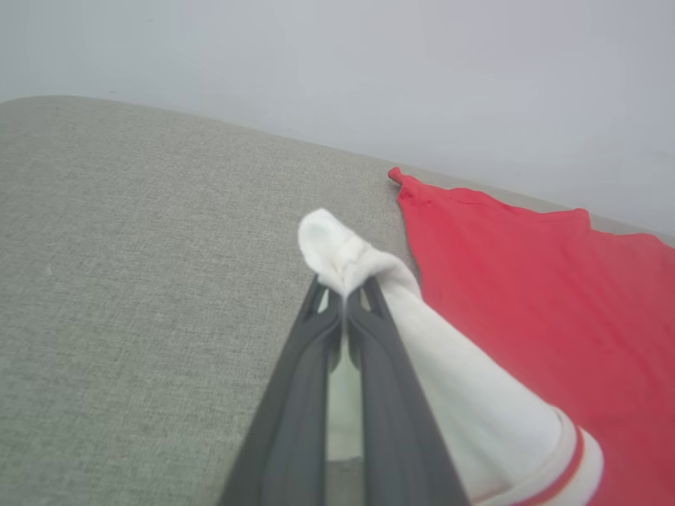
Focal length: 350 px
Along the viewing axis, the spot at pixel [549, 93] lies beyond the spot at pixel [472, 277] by 237 mm.
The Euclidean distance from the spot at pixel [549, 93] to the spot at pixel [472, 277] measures 418 mm.
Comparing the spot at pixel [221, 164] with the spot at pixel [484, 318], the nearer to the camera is the spot at pixel [484, 318].
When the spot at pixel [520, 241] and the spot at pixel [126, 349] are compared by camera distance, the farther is the spot at pixel [520, 241].
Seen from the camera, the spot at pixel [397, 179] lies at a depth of 345 mm.
